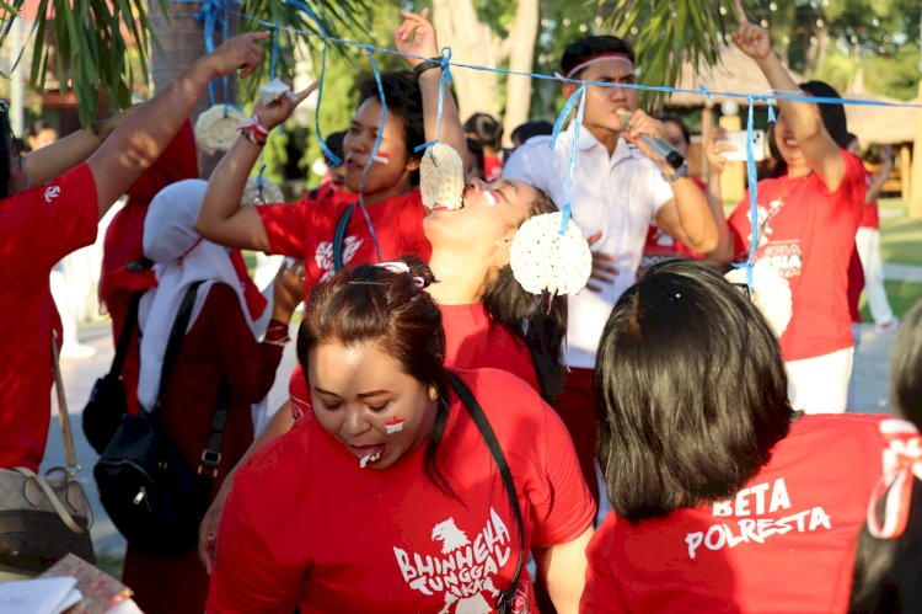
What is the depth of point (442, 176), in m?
3.291
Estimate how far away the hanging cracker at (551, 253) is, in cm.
304.5
